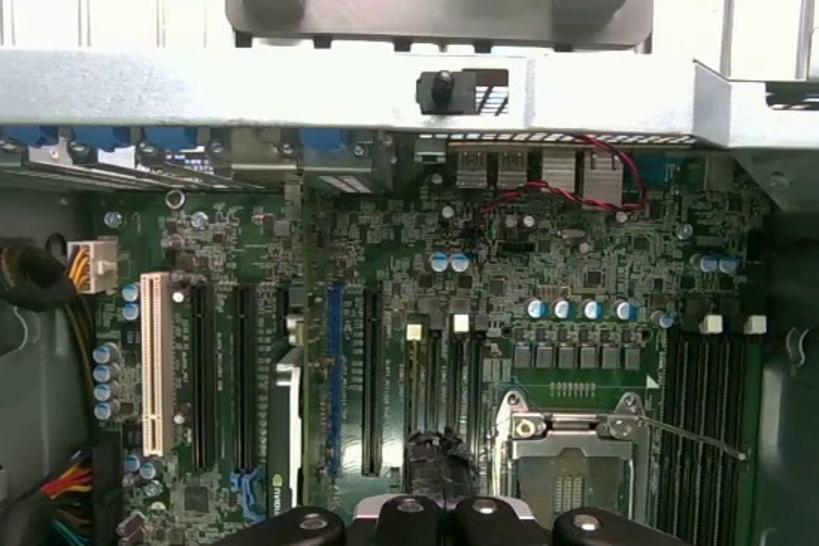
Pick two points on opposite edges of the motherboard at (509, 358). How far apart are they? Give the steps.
Physical size: about 31.3 cm
Endpoints: (104, 363), (758, 355)
Apparent size = sqrt((758 - 104)^2 + (363 - 355)^2) = 654 px
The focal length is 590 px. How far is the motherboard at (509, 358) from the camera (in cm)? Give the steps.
Distance from the camera = focal length * physical size / apparent size = 590 * 31.3 / 654 = 28.2 cm
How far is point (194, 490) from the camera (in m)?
0.29
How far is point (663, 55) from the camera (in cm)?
12.4
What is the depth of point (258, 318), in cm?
28.2
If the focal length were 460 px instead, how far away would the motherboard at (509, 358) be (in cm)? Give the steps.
Distance from the camera = focal length * physical size / apparent size = 460 * 31.3 / 654 = 22.0 cm
